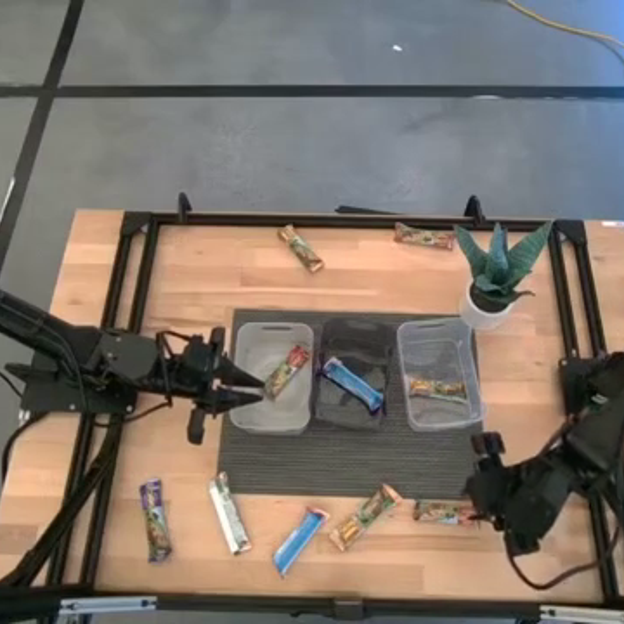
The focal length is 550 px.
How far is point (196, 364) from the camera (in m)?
0.769
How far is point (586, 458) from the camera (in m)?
0.705
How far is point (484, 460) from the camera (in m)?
0.846
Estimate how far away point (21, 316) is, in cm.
77.0
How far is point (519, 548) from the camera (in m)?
0.776
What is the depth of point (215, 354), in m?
0.856
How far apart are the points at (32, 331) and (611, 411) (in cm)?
78.5
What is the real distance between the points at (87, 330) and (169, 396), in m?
0.152
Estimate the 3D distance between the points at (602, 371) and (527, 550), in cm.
31.3
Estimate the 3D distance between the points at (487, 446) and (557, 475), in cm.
14.7
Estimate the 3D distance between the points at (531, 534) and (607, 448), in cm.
19.2
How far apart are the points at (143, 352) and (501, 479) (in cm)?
53.1
